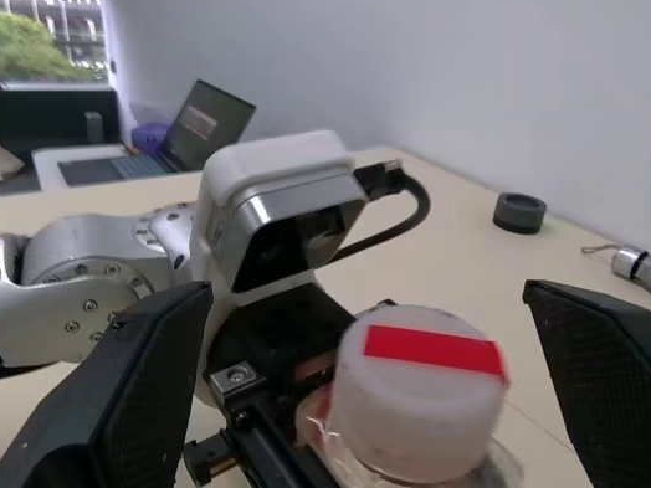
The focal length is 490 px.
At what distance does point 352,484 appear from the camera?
119 millimetres

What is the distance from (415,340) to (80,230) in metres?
0.161

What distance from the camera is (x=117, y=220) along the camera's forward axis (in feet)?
0.733

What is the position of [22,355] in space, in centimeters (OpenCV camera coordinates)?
(-12.6, 4.7, 20.0)

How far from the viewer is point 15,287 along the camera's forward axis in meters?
0.191

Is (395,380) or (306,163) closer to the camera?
(395,380)

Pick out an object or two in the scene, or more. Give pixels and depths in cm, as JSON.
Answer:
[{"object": "cap", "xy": [419, 379], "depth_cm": 10.8}]

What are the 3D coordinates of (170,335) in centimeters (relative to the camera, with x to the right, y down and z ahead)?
(-2.5, 1.5, 8.0)

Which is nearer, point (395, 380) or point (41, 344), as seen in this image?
point (395, 380)

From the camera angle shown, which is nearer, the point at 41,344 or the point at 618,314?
the point at 618,314

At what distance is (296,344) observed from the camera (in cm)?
16.7

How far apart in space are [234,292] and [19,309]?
94 mm

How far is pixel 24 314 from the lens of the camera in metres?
0.193

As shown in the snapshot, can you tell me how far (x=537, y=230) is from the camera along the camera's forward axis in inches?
26.09

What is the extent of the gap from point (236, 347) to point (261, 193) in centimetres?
6.1

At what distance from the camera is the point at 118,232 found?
0.216m

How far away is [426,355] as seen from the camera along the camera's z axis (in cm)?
11.3
